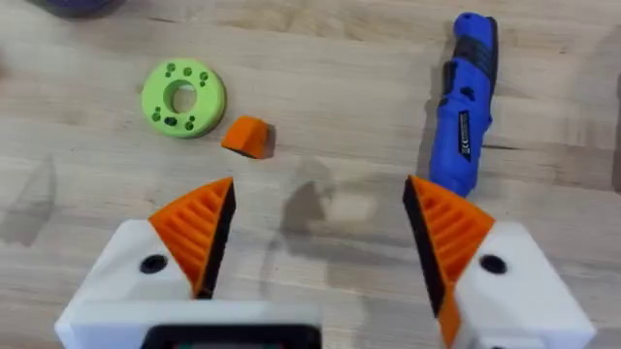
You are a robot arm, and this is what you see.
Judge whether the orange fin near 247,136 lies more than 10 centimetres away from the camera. yes
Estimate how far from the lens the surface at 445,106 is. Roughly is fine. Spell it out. thirty-six centimetres
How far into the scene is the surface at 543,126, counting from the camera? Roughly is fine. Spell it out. thirty-nine centimetres
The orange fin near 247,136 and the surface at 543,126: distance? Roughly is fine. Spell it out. thirty-two centimetres
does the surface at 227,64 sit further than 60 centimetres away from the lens no
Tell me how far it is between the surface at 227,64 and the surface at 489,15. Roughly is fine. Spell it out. thirty centimetres
